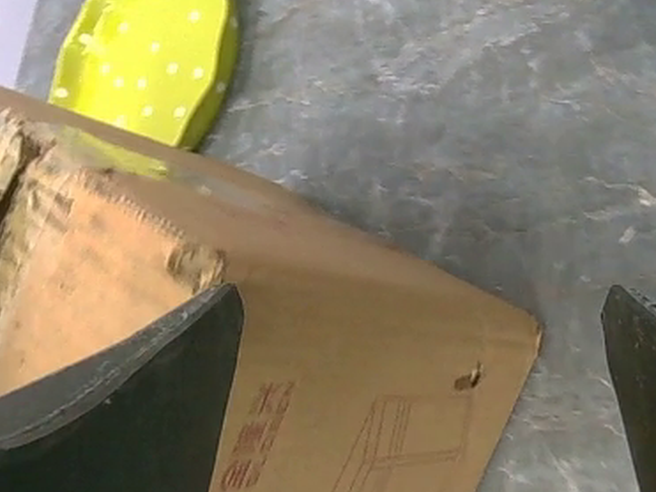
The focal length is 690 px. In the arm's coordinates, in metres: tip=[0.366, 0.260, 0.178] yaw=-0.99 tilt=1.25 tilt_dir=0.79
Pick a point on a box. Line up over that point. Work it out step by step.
Box: at (43, 230)
Where the gripper would land: (644, 361)
Gap right in the image ≈ -0.107 m
Gap up in the image ≈ 0.027 m
Image right, in the arm's axes = (cos(yaw), sin(yaw)) = (cos(-0.99), sin(-0.99)) = (0.549, -0.836)
Image up, in the arm's axes = (-sin(yaw), cos(yaw)) = (0.836, 0.549)
Move = gap right · image right + gap up · image up = -0.107 · (0.549, -0.836) + 0.027 · (0.836, 0.549) = (-0.036, 0.104) m
Goal = tip + move = (0.366, 0.260) + (-0.036, 0.104) = (0.330, 0.364) m
Distance to move = √((-0.036)² + 0.104²) = 0.110 m
Lined up before moving (within 0.02 m)? 0.110 ≥ 0.02, so no
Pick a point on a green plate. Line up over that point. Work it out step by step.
Green plate: at (149, 48)
Where the gripper would land: (644, 361)
Gap right in the image ≈ -0.331 m
Gap up in the image ≈ 0.245 m
Image right, in the arm's axes = (cos(yaw), sin(yaw)) = (cos(-0.99), sin(-0.99)) = (0.549, -0.836)
Image up, in the arm's axes = (-sin(yaw), cos(yaw)) = (0.836, 0.549)
Move = gap right · image right + gap up · image up = -0.331 · (0.549, -0.836) + 0.245 · (0.836, 0.549) = (0.023, 0.411) m
Goal = tip + move = (0.366, 0.260) + (0.023, 0.411) = (0.389, 0.671) m
Distance to move = √(0.023² + 0.411²) = 0.412 m
Lined up before moving (within 0.02 m)? 0.412 ≥ 0.02, so no
